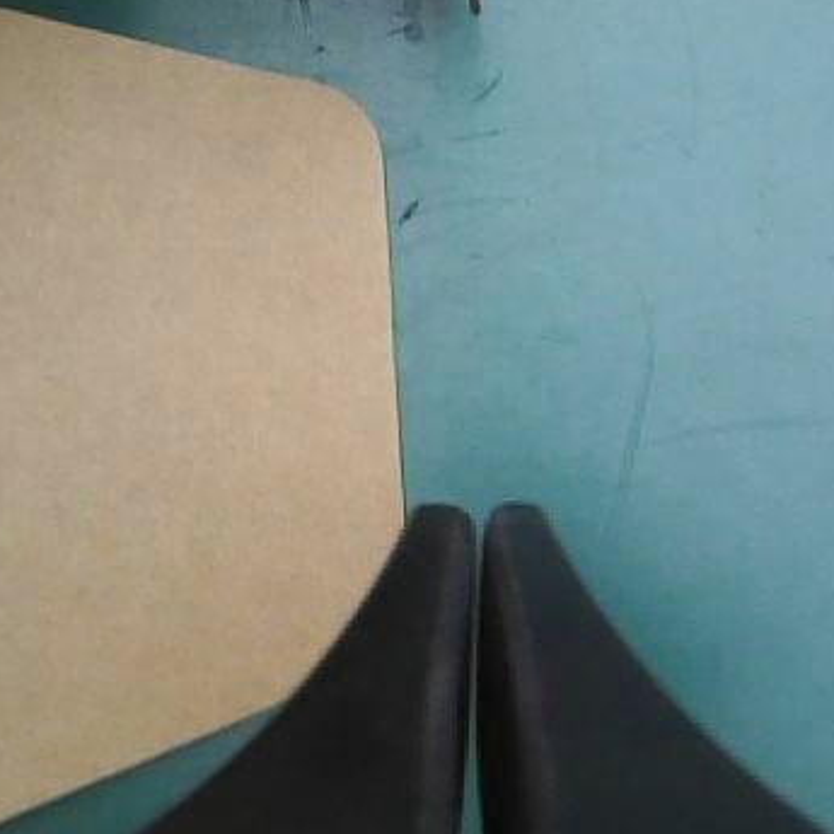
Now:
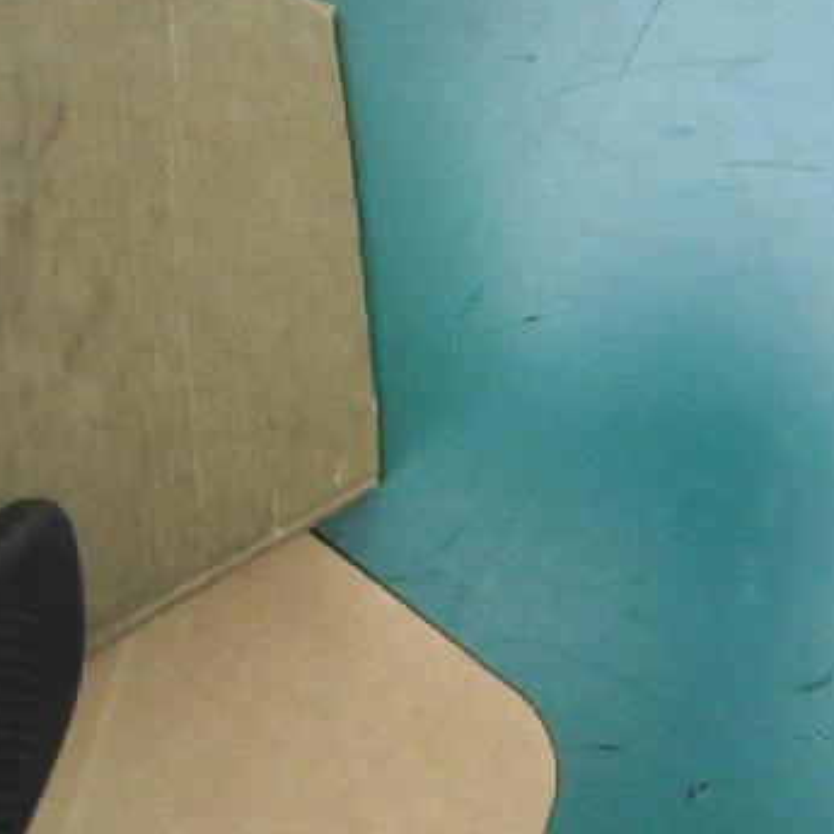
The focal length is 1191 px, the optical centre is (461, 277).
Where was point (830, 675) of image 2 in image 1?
[498, 75]
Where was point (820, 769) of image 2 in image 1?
[510, 156]
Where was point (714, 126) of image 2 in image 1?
out of view
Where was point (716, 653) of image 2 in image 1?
[399, 88]
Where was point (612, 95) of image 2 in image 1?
out of view
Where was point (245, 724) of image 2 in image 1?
out of view
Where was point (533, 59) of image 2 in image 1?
out of view
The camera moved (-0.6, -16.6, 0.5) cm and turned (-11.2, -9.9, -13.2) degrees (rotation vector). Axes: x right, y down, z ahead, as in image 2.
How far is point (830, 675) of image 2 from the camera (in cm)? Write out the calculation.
In image 1: (498, 75)
Lens distortion: small
Corrected for the turn = (498, 75) rotated by (11.2, 9.9, 13.2) degrees = (791, -143)
Disparity in y = -143 - 675 = -818 px
Pixels from centre = -143 - 277 = -420 px
Depth = (focal length * move down - pixels from centre * move ahead) / disparity = (1191 * (-16.6) - (-420) * 0.5) / (-818) = (-19770.6 - (-210)) / (-818) = -19560.6 / (-818) = 23.9 cm
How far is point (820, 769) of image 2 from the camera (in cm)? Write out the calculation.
In image 1: (510, 156)
Lens distortion: small
Corrected for the turn = (510, 156) rotated by (11.2, 9.9, 13.2) degrees = (781, -51)
Disparity in y = -51 - 769 = -820 px
Pixels from centre = -51 - 277 = -328 px
Depth = (focal length * move down - pixels from centre * move ahead) / disparity = (1191 * (-16.6) - (-328) * 0.5) / (-820) = (-19770.6 - (-164)) / (-820) = -19606.6 / (-820) = 23.9 cm
